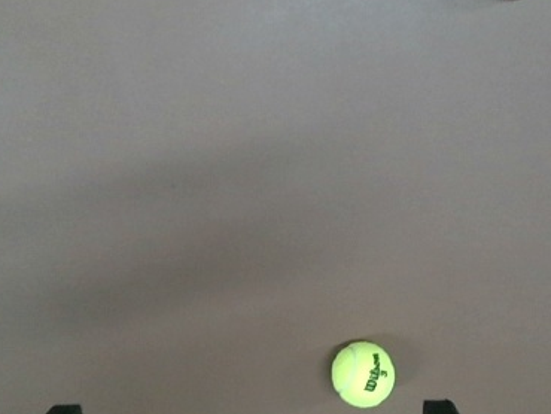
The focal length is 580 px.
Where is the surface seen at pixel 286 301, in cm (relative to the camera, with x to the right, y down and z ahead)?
(1.3, 10.5, 64.5)

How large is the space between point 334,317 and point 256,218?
145 millimetres

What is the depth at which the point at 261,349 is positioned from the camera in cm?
66.1

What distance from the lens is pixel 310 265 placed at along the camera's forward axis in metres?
0.634

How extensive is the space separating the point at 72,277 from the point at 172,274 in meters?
0.110

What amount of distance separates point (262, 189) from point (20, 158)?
25.6cm

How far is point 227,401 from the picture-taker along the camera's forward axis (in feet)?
2.226

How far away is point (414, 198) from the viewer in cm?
61.4

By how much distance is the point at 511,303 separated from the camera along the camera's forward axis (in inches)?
25.30

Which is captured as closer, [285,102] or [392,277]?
[285,102]

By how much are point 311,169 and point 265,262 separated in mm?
115

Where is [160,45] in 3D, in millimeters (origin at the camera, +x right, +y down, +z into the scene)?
(-115, -161, 576)

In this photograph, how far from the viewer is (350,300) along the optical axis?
64.4 cm

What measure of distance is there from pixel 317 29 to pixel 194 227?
0.243 metres

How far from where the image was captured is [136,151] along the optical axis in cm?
60.4

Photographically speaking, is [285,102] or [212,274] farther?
[212,274]

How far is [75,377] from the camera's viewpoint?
672 mm

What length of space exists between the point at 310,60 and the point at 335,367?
13.05 inches

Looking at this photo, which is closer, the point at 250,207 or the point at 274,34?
the point at 274,34

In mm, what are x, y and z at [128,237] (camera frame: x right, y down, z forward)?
(-158, 33, 628)

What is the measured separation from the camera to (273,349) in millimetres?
661
